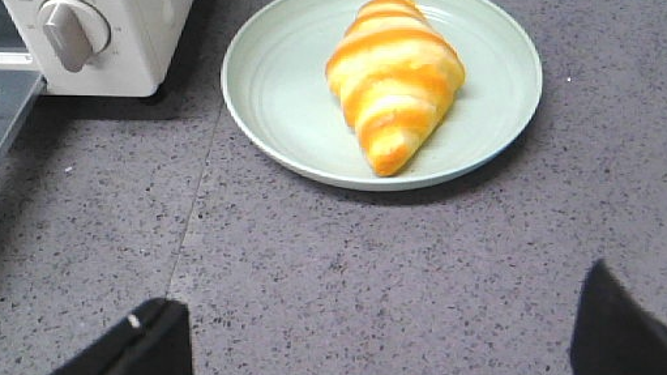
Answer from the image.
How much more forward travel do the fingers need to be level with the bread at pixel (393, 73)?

Estimated 0.263 meters.

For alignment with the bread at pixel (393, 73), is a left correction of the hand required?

Nope

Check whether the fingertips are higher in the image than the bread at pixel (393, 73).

Nope.

